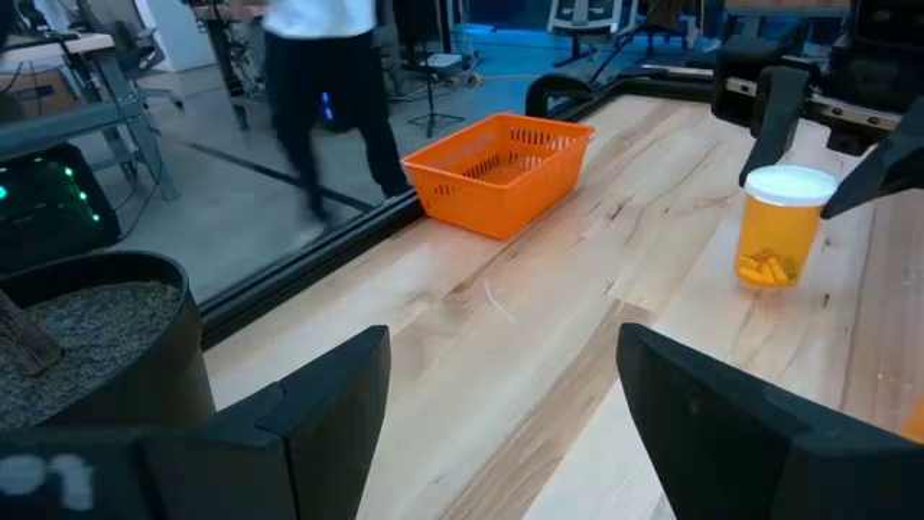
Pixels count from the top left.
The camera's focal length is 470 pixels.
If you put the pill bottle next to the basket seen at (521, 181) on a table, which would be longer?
basket
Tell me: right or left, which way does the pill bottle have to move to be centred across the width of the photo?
left
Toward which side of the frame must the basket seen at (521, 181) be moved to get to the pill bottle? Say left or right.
right
